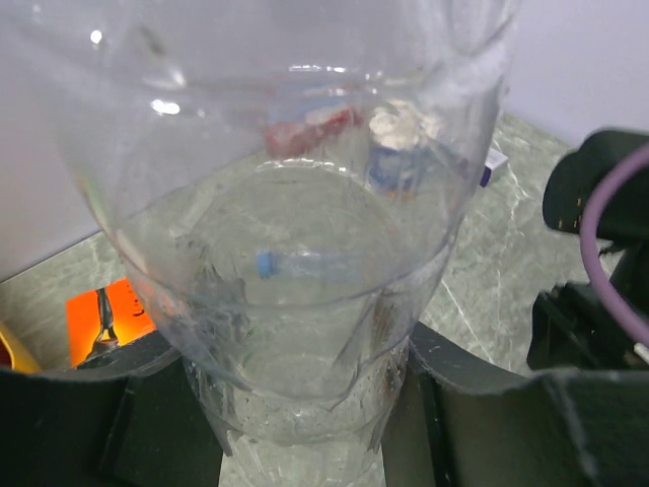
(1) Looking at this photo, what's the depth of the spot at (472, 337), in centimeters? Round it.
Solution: Around 49 cm.
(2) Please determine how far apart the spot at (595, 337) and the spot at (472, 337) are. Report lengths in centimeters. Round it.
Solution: Around 20 cm.
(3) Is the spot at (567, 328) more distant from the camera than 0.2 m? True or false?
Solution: True.
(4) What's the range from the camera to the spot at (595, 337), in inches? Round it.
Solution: Around 12 in.
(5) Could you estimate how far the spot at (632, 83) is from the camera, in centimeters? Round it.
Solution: Around 65 cm.
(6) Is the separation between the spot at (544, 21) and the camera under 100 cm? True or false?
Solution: True.
